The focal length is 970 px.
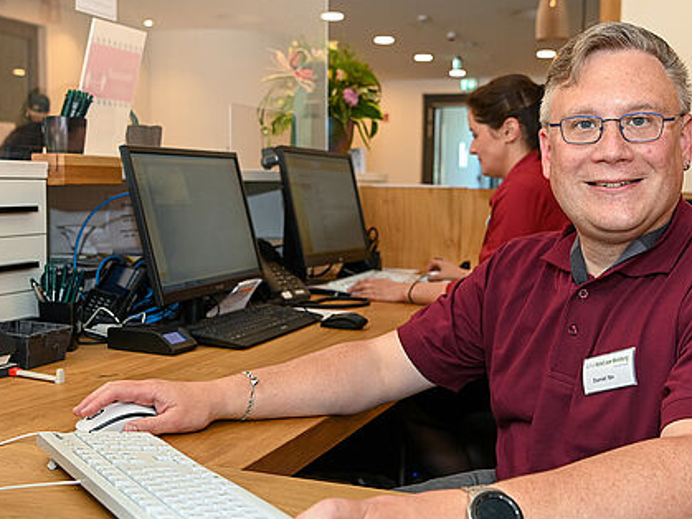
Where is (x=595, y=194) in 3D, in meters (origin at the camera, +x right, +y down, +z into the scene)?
(0.35, -0.09, 1.37)

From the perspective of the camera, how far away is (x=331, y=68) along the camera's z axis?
425 centimetres

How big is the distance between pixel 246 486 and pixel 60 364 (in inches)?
32.1

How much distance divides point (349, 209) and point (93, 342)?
151 cm

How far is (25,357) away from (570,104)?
1017mm

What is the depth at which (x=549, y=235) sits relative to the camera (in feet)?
5.17

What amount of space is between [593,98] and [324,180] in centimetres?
189

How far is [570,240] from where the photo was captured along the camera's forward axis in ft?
4.89

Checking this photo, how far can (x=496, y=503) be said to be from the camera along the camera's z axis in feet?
2.84

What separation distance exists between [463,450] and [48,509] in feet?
5.10

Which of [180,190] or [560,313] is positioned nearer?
[560,313]

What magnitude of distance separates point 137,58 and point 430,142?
41.8 ft

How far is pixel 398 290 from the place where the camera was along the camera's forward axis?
2.83 m

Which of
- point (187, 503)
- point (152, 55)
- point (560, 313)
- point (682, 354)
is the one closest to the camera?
point (187, 503)

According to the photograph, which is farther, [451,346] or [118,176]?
[118,176]

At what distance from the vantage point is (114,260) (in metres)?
2.18

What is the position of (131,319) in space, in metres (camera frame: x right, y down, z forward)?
(-0.47, 0.13, 2.11)

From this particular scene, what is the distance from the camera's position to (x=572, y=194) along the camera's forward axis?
1.40 metres

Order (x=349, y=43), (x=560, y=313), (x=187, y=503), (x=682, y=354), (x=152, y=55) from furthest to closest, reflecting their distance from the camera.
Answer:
(x=349, y=43) → (x=152, y=55) → (x=560, y=313) → (x=682, y=354) → (x=187, y=503)

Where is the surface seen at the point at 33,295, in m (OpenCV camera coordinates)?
(-0.66, 0.08, 2.02)

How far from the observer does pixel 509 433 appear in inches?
58.1

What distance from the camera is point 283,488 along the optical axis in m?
1.07

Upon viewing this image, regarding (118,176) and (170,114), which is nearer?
(118,176)
